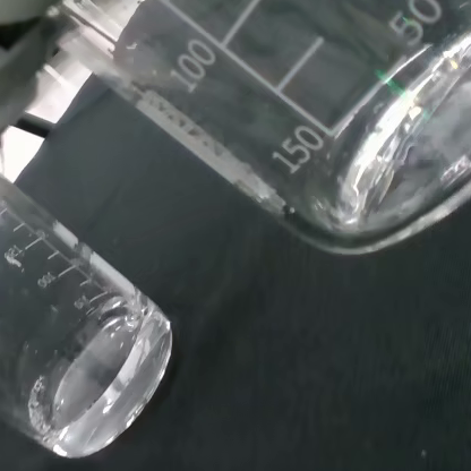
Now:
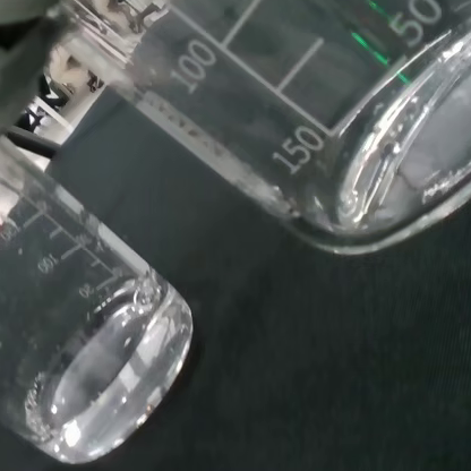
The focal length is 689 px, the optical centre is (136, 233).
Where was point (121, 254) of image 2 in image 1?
[110, 276]
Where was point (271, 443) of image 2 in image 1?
[237, 452]
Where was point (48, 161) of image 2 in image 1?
[42, 140]
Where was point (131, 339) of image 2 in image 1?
[122, 347]
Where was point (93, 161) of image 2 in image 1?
[87, 147]
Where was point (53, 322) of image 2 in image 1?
[52, 337]
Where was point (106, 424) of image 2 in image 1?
[99, 424]
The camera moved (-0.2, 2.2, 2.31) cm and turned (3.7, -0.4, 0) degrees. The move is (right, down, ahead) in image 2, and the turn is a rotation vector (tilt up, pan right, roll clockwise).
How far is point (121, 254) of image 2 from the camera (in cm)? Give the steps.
Match in image 1: (110, 276)
Lens distortion: small
Corrected for the turn = (110, 276) rotated by (-3.7, 0.4, 0) degrees = (115, 321)
Shift in y = 321 - 254 = 67 px
Pixels from centre = 321 - 233 = 88 px
Depth = (focal length * move down - pixels from centre * move ahead) / shift = (689 * 2.2 - 88 * 2.31) / 67 = (1515.8 - 203.28) / 67 = 1312.52 / 67 = 19.6 cm
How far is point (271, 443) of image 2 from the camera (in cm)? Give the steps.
Match in image 1: (237, 452)
Lens distortion: small
Corrected for the turn = (237, 452) rotated by (-3.7, 0.4, 0) degrees = (244, 502)
Shift in y = 502 - 443 = 59 px
Pixels from centre = 502 - 233 = 269 px
Depth = (focal length * move down - pixels from centre * move ahead) / shift = (689 * 2.2 - 269 * 2.31) / 59 = (1515.8 - 621.39) / 59 = 894.41 / 59 = 15.2 cm
